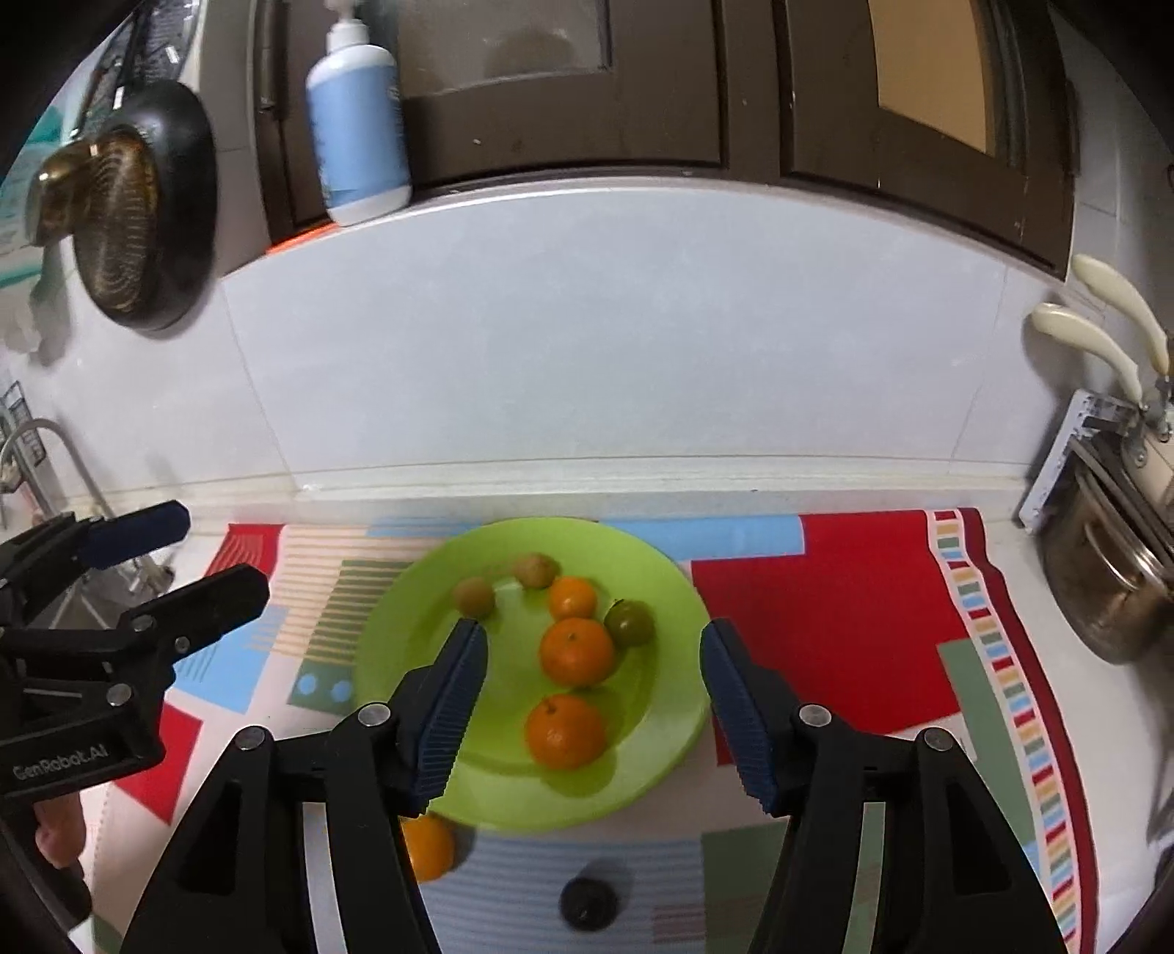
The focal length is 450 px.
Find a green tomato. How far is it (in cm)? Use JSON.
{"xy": [630, 621], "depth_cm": 25.2}
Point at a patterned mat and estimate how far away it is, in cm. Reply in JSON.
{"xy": [843, 609], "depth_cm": 27.1}
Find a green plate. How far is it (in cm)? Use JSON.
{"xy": [660, 587], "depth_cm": 28.1}
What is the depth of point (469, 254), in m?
0.230
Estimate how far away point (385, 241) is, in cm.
22.0
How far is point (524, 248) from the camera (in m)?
0.228
